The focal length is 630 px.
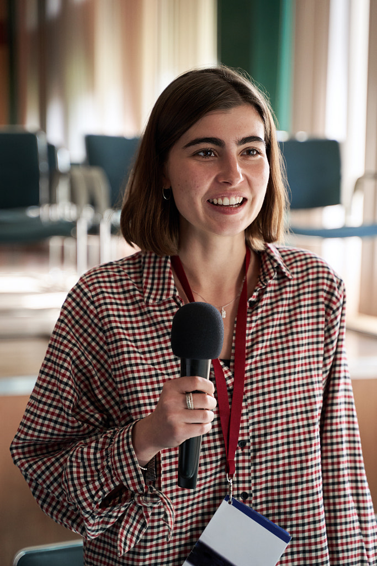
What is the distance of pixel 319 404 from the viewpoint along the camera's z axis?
1.11m

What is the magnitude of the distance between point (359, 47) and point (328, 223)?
3.57 ft

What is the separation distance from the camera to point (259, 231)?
1.23m

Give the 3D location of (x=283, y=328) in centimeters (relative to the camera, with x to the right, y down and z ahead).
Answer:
(17, 8, 111)

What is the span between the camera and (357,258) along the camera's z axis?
3820 mm

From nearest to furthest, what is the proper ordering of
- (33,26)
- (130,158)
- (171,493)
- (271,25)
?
(171,493)
(130,158)
(271,25)
(33,26)

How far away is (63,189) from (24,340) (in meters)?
1.06

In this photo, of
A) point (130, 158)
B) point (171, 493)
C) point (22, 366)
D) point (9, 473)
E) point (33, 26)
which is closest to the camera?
point (171, 493)

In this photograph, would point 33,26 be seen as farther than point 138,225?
Yes

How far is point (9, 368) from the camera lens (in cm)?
241

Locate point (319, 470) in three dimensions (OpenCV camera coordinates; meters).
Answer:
(0.23, 0.32, 1.09)

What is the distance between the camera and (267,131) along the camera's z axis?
114cm

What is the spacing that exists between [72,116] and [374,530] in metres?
7.74

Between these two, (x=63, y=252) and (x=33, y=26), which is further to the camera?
(x=33, y=26)

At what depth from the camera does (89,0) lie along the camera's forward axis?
7441 millimetres

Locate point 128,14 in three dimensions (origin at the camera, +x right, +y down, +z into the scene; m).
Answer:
(-0.64, -2.84, 6.70)

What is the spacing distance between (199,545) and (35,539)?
0.90 meters

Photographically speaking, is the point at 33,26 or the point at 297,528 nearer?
the point at 297,528

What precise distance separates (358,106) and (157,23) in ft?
10.4

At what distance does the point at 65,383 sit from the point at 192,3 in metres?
5.15

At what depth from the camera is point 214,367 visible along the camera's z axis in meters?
1.03

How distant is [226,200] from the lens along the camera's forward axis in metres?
1.04

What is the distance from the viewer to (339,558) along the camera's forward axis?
110 cm
